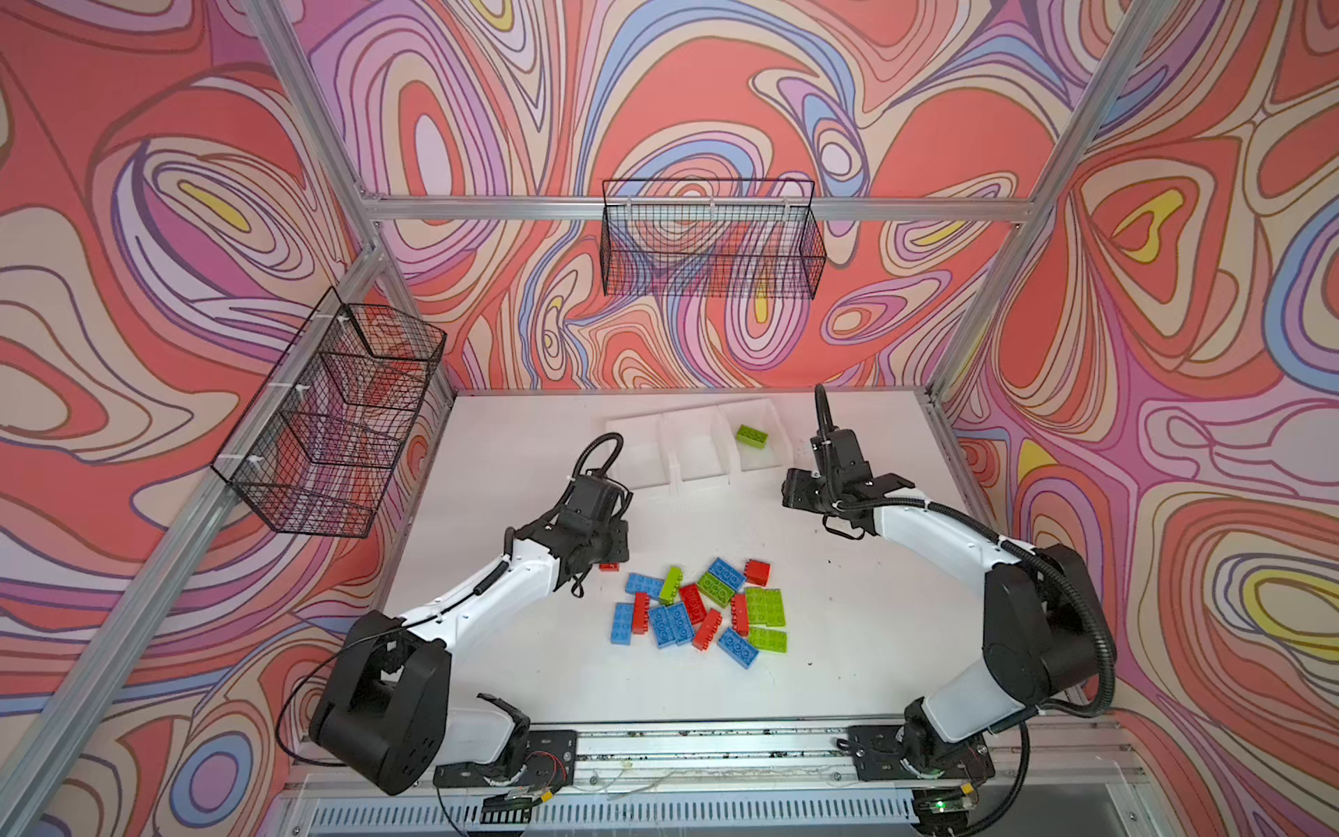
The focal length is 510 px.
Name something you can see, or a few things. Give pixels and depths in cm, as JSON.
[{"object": "green lego brick narrow", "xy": [674, 574], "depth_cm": 91.3}, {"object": "blue lego brick", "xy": [651, 586], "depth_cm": 90.5}, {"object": "blue lego brick", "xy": [730, 576], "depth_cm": 91.9}, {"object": "small red lego brick", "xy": [755, 571], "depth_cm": 92.4}, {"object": "large green lego brick", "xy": [765, 605], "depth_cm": 89.4}, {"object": "blue double lego brick", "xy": [670, 624], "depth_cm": 85.0}]
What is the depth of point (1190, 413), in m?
0.660
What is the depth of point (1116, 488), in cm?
76.9
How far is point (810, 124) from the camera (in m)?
0.858
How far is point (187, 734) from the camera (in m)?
0.584
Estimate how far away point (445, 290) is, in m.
1.067
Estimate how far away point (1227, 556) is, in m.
0.617
